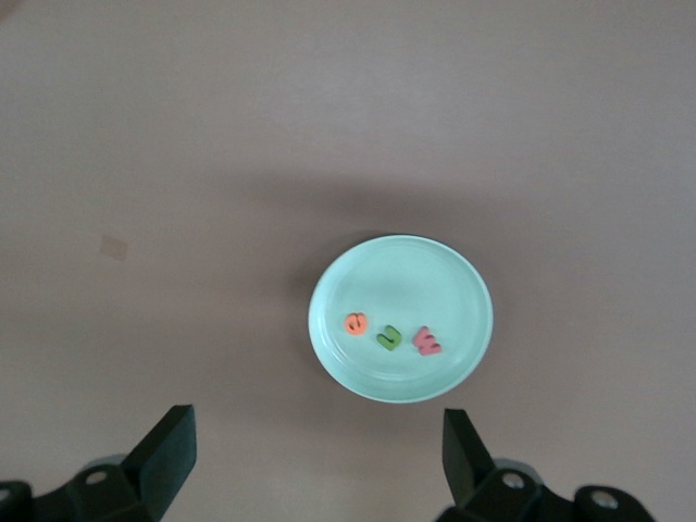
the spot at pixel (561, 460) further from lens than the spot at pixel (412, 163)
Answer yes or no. Yes
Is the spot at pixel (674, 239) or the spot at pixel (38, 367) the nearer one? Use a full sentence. The spot at pixel (674, 239) and the spot at pixel (38, 367) differ in depth, and the closer of them is the spot at pixel (674, 239).
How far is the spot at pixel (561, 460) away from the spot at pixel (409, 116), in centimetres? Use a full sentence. The distance of the spot at pixel (561, 460) from the spot at pixel (409, 116) is about 45.7 cm.
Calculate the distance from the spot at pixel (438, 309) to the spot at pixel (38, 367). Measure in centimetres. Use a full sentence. A string stretched from the spot at pixel (438, 309) to the spot at pixel (38, 367) would measure 50.5 cm.
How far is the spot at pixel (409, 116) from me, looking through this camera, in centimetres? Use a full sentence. By my estimate, the spot at pixel (409, 116) is 42.2 cm from the camera.
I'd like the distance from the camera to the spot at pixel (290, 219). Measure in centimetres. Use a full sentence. The spot at pixel (290, 219) lies at roughly 45.8 cm from the camera.
